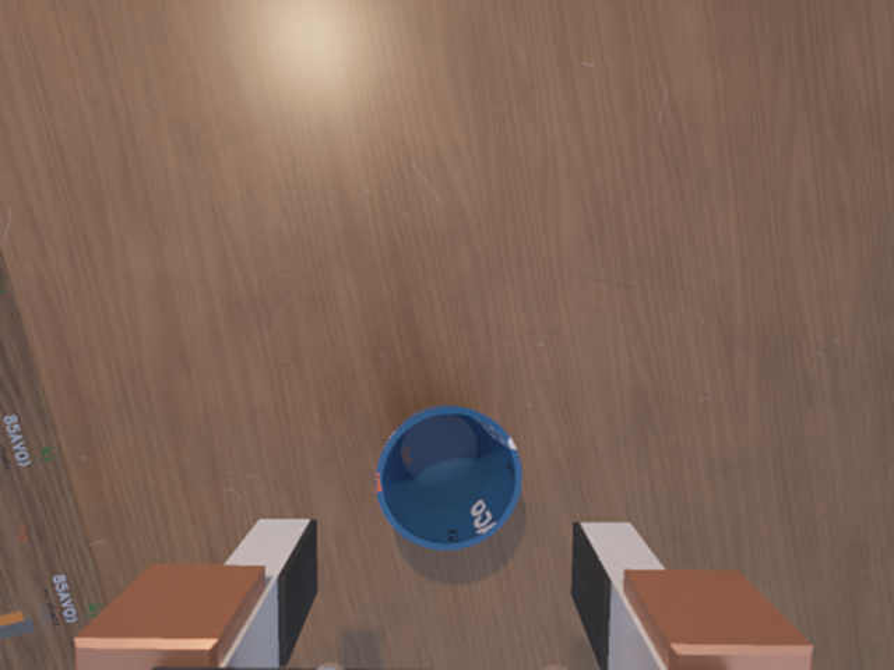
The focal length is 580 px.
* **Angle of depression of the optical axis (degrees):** 81
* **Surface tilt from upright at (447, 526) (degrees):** 11
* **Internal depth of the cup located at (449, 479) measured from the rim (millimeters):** 38
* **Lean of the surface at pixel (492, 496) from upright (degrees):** 12
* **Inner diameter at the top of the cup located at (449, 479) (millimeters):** 51
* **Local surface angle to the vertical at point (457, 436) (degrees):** 90
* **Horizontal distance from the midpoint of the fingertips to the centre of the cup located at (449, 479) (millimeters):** 9
